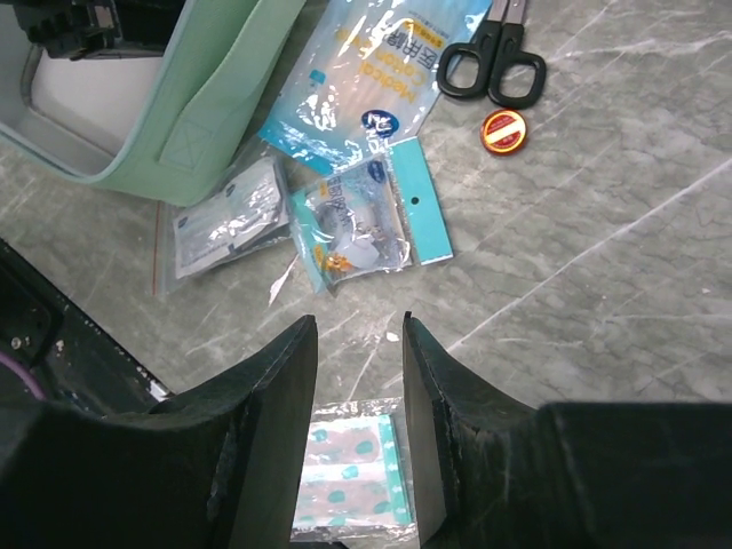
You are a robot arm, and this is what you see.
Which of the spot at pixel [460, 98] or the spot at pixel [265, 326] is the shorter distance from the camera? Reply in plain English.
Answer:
It looks like the spot at pixel [460, 98] is nearer.
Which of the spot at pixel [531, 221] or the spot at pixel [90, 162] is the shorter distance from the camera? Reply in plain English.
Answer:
It looks like the spot at pixel [531, 221] is nearer.
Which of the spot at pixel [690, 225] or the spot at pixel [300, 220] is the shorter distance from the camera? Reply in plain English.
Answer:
It looks like the spot at pixel [690, 225] is nearer.
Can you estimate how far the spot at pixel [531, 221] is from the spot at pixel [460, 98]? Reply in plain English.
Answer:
approx 3 in
